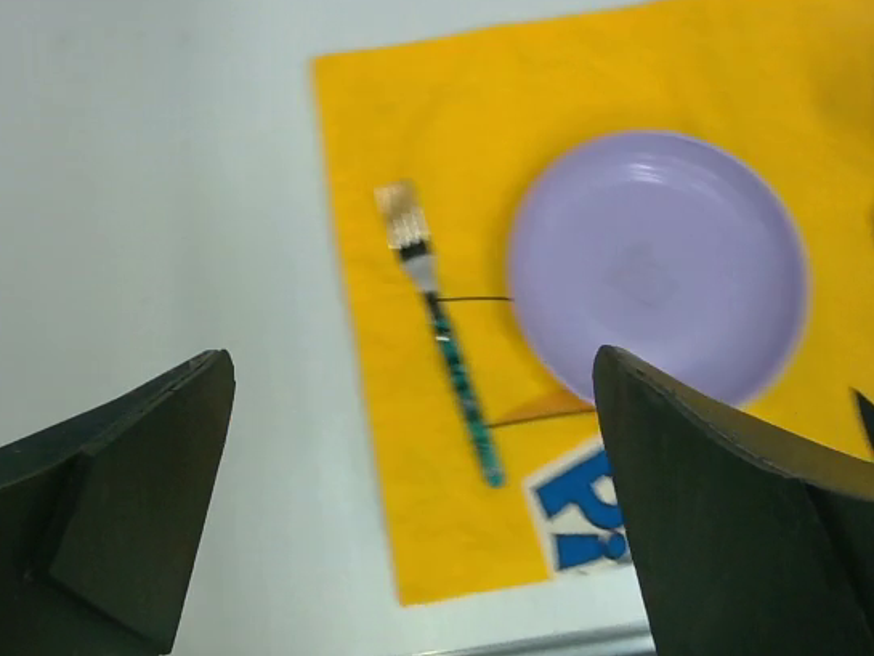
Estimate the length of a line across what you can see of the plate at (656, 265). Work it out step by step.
True span: about 20.1 cm
Edges: (507, 263), (805, 270)
Apparent span = sqrt((805 - 507)^2 + (270 - 263)^2) = 298 px
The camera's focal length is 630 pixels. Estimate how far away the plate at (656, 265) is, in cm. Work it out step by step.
Depth = focal length * true span / apparent span = 630 * 20.1 / 298 = 42.5 cm
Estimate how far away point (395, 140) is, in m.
0.45
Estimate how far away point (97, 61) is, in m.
0.47
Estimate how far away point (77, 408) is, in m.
0.42
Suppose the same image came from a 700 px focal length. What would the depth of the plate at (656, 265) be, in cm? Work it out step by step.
Depth = focal length * true span / apparent span = 700 * 20.1 / 298 = 47.2 cm
